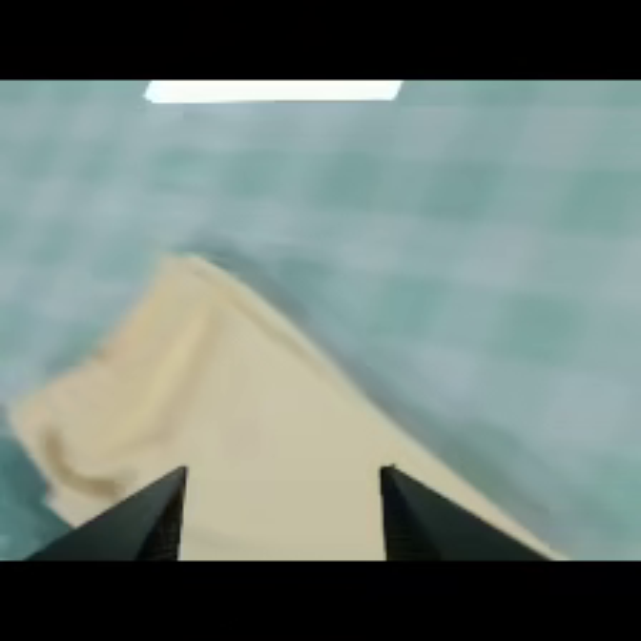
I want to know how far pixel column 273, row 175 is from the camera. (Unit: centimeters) Approx. 44 cm.
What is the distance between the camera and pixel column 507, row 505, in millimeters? Approx. 331 mm.
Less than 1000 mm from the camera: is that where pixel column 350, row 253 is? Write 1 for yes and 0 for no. 1
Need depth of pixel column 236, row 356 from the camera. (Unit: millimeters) Approx. 417 mm.
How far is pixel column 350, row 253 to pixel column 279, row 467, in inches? Approx. 5 in.
